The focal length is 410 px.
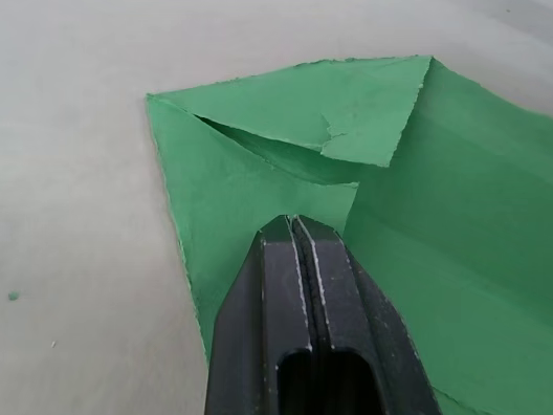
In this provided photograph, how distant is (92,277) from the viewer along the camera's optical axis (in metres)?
0.102

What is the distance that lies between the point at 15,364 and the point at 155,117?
0.248ft

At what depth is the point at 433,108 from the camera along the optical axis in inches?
5.33

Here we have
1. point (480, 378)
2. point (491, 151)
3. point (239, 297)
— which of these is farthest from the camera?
point (491, 151)

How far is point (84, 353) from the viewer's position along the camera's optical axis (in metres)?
0.093

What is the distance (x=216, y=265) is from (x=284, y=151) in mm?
39

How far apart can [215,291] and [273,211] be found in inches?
0.95

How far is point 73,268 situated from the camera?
10.2 cm

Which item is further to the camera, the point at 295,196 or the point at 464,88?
the point at 464,88

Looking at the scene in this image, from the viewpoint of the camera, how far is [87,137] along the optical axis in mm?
123

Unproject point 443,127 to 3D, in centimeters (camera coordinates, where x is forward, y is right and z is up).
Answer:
(13.2, 5.3, 2.5)

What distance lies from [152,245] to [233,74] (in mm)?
67

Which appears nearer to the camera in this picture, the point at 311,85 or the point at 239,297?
the point at 239,297

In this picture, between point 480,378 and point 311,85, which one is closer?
point 480,378

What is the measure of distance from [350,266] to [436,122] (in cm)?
8.2

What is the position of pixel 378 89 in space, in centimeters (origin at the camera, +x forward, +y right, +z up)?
(13.6, 3.3, 3.9)

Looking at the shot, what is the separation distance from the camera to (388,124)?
126 millimetres

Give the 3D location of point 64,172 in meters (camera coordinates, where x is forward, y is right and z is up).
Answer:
(0.117, -0.062, 0.010)

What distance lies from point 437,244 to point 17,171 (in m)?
0.120

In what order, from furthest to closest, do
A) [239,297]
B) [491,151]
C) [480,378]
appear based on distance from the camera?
1. [491,151]
2. [480,378]
3. [239,297]

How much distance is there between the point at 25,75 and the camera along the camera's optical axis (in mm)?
134

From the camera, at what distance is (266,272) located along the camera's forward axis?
6.6cm

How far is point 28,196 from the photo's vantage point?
0.112m
